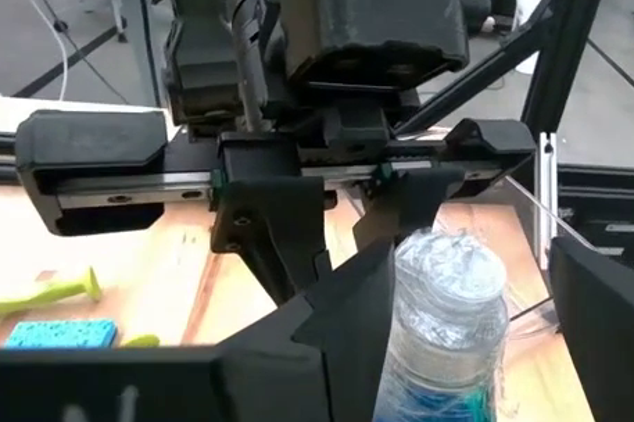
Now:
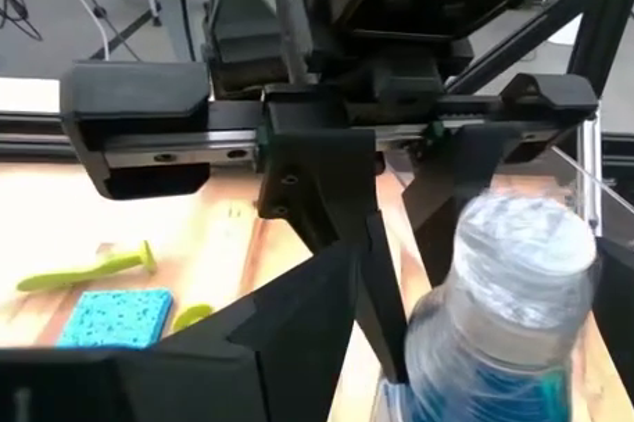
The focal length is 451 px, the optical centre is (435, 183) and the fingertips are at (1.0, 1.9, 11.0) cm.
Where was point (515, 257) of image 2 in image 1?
[438, 287]
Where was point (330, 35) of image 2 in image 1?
[285, 86]
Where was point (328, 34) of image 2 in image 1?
[282, 85]
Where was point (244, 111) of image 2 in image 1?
[200, 154]
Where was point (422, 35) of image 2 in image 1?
[372, 87]
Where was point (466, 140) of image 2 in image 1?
[411, 183]
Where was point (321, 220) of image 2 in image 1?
[271, 256]
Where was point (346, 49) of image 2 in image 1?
[299, 100]
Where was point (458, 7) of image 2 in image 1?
[404, 67]
